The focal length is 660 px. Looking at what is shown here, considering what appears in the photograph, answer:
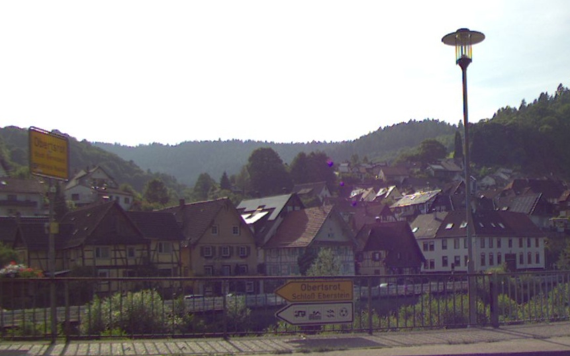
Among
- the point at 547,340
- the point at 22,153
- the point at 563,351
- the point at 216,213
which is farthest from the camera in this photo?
the point at 216,213

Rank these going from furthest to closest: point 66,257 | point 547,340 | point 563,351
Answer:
point 66,257 > point 547,340 > point 563,351

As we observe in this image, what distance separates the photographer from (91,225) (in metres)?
68.5

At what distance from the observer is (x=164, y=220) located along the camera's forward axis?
74009 mm

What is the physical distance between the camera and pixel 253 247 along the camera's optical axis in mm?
80410

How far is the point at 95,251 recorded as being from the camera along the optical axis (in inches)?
2852

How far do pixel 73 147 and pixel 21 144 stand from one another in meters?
0.82

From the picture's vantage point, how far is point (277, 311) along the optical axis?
380 inches

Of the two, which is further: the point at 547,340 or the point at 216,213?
the point at 216,213

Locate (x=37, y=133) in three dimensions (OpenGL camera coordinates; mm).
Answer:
(-3436, 561, -9989)

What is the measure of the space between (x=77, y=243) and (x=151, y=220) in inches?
345

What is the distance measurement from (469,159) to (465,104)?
3.06ft

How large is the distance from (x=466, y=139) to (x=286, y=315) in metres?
4.25

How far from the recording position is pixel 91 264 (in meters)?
67.4

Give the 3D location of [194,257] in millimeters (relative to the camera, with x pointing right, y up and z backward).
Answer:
(-10005, -8809, -76051)

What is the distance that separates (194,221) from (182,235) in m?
7.34

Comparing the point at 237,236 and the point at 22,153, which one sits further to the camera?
the point at 237,236

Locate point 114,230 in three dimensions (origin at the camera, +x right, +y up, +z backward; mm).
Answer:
(-16875, -5282, -69259)

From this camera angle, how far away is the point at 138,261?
70.1m

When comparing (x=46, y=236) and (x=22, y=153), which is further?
(x=46, y=236)

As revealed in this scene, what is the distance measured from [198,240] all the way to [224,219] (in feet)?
13.4

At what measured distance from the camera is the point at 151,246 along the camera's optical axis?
233ft

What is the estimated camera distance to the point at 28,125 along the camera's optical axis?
9.76 m
